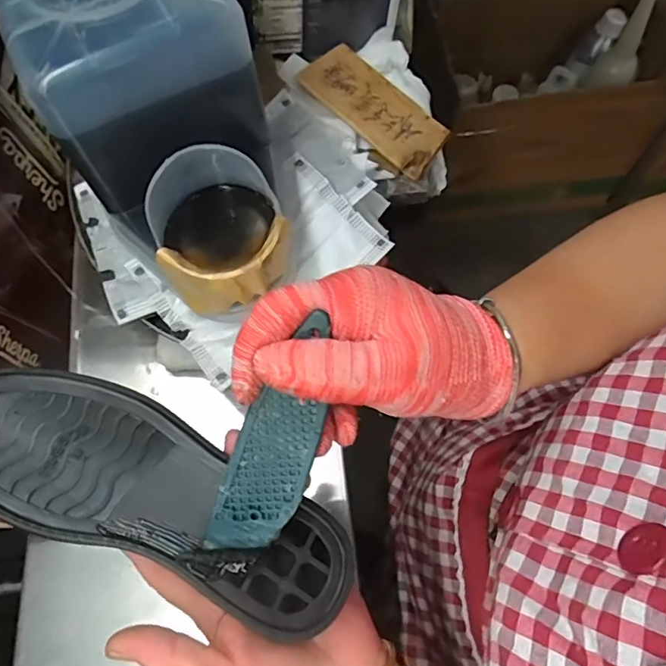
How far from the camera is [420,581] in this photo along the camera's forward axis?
0.43 m

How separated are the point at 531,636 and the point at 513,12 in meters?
1.22

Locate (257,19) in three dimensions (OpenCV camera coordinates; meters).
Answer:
(-0.069, -0.286, 0.472)

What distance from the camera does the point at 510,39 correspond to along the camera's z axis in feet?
3.88

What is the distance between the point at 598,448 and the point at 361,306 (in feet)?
0.48

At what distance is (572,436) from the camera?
0.28m

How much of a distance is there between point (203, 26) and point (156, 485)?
25.2 centimetres

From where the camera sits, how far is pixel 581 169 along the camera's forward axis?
1.14m

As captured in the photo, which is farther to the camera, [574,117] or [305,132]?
[574,117]

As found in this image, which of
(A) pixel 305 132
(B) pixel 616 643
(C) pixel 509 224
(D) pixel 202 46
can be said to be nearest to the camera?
(B) pixel 616 643

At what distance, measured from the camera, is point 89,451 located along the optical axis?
269 millimetres

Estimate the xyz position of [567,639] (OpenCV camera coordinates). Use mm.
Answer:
(97, 128, 225)

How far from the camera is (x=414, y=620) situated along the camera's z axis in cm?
44.5

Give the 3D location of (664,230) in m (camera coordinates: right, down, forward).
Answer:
(0.191, -0.059, 0.307)

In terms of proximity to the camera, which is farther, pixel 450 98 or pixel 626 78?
pixel 626 78

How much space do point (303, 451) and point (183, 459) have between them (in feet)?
0.25

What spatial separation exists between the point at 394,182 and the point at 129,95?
9.69 inches

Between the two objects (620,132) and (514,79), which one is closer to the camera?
(620,132)

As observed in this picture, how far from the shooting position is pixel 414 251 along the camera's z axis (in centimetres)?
126.3

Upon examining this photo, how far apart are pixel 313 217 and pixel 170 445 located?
0.721 feet

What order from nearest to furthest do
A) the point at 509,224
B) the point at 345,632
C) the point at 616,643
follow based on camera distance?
the point at 616,643, the point at 345,632, the point at 509,224

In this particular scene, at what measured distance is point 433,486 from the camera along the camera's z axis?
42.8cm

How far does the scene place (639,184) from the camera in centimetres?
129.0
